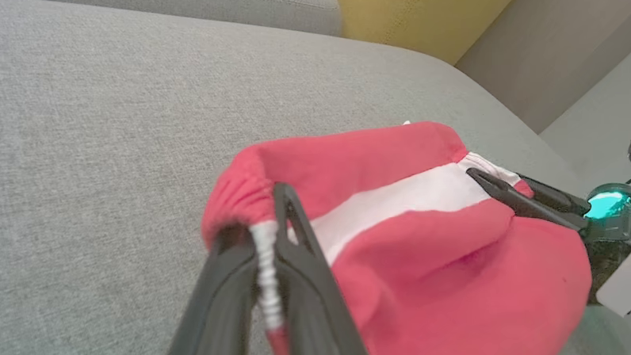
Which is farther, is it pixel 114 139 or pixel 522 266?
pixel 522 266

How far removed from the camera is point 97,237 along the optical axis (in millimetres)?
151

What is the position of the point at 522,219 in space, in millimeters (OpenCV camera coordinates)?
(132, 27, 266)

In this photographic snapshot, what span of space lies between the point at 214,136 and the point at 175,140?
0.026 metres

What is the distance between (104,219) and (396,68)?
0.417 metres

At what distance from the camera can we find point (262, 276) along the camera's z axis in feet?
0.261

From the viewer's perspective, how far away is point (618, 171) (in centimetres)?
97.5

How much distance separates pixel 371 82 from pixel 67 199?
32.1 centimetres

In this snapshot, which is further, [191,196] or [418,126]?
[418,126]

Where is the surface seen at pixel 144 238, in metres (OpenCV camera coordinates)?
(-0.074, 0.027, 0.162)

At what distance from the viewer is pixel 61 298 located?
13.1cm

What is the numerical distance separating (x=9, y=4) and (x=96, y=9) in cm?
6.0

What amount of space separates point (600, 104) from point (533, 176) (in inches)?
27.66

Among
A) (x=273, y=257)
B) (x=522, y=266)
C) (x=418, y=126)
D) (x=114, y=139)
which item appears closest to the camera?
(x=273, y=257)

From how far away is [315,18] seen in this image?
0.666m

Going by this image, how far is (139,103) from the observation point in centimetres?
21.5

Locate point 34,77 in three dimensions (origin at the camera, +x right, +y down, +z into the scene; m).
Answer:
(-0.153, -0.055, 0.190)

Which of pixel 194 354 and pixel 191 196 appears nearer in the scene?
pixel 194 354

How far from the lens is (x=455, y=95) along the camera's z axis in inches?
20.64

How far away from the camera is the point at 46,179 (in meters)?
0.155

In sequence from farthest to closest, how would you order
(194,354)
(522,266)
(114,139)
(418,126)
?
1. (418,126)
2. (522,266)
3. (114,139)
4. (194,354)

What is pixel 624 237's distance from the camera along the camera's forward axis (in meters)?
0.255

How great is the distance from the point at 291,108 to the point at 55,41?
0.164 m
